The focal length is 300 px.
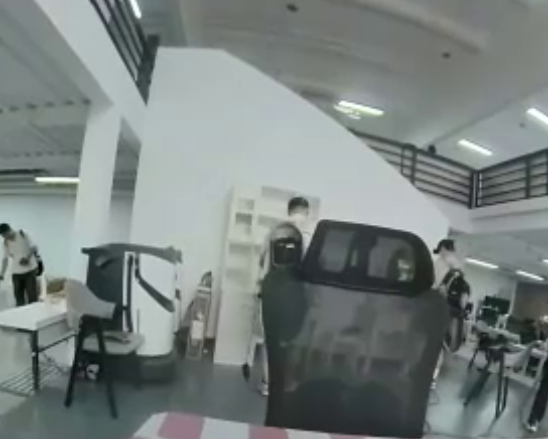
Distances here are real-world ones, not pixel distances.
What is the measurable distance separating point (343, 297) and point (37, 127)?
14.054ft

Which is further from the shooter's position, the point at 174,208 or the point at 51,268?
the point at 51,268

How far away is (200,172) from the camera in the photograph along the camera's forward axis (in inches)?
144.00

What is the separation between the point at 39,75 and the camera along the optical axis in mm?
2488

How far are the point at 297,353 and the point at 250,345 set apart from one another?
8.156 feet

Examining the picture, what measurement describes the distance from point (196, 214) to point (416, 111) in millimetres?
7843

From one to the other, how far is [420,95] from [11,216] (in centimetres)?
988.5

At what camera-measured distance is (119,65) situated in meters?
2.754

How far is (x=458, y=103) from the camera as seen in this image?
7734 millimetres

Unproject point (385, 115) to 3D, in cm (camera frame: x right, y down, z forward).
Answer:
(329.2, -316.4, 937.9)

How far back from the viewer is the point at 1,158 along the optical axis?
14.522 feet

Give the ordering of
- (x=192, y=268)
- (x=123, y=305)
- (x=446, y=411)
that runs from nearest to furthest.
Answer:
(x=123, y=305)
(x=446, y=411)
(x=192, y=268)

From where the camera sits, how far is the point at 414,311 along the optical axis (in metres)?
0.788

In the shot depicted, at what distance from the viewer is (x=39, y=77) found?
2532 mm

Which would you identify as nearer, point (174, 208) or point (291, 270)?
point (291, 270)

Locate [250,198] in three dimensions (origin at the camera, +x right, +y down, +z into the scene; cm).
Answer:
(-26.1, -24.5, 360.0)

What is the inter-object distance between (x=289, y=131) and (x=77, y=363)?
3.421 meters

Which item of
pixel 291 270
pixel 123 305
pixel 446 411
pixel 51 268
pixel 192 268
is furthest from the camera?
pixel 51 268

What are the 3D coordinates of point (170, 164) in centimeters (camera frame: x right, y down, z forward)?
(-120.6, -69.9, 363.9)

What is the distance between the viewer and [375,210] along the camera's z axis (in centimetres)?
399.1

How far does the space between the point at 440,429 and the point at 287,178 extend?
3.083 meters

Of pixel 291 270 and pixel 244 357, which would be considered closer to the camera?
pixel 291 270

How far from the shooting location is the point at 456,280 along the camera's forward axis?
3.387 metres
